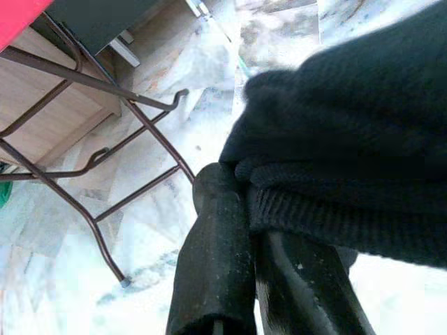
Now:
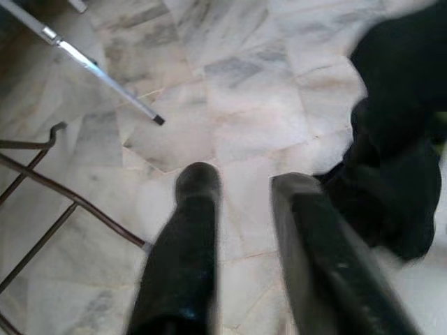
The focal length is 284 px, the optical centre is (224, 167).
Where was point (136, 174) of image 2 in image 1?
hidden
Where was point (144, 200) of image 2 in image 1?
hidden
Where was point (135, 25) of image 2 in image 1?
[277, 11]
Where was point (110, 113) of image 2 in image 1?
[228, 91]
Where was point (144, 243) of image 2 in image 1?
hidden
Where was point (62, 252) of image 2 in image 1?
[154, 202]
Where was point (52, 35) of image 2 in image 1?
[205, 10]
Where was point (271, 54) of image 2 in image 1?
hidden
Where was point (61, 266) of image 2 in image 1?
[150, 214]
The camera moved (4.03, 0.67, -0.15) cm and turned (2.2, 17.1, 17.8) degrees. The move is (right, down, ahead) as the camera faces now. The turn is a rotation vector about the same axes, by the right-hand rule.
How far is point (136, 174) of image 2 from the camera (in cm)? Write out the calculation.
Match in image 1: hidden, so can't triangulate
Depth ~ 89.7 cm
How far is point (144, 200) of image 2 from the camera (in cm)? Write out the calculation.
Match in image 1: hidden, so can't triangulate
Depth ~ 85.9 cm
